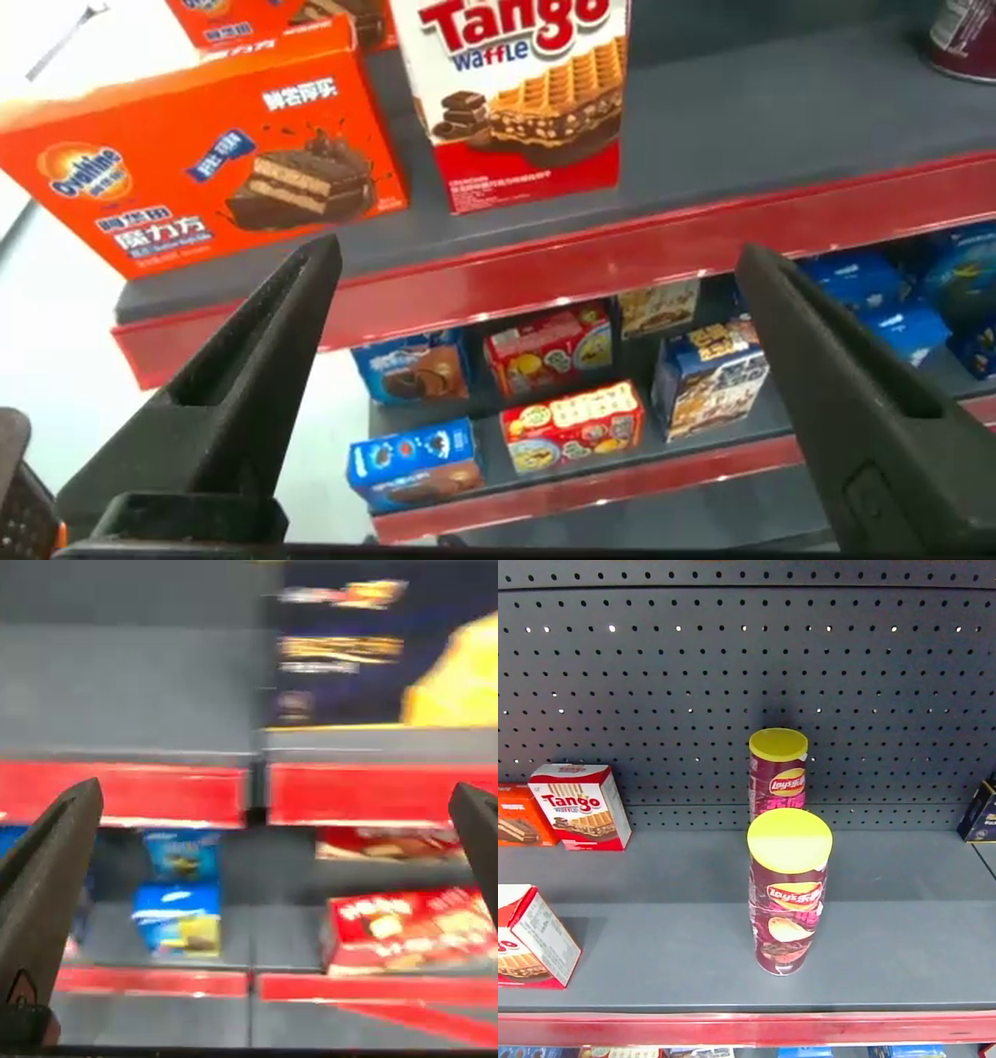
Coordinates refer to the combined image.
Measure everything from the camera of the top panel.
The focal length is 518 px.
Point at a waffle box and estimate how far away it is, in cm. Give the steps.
Position in the image: (519, 91)
Endpoints: (416, 106), (622, 106)
Apparent size = 622 - 416 = 206 px
Actual size ≈ 10.0 cm
Distance = focal length * actual size / apparent size = 518 * 10.0 / 206 = 25.1 cm
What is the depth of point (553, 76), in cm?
23.4
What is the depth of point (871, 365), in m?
0.087
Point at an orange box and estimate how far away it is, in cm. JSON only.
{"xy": [210, 144], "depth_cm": 24.7}
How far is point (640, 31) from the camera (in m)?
0.404
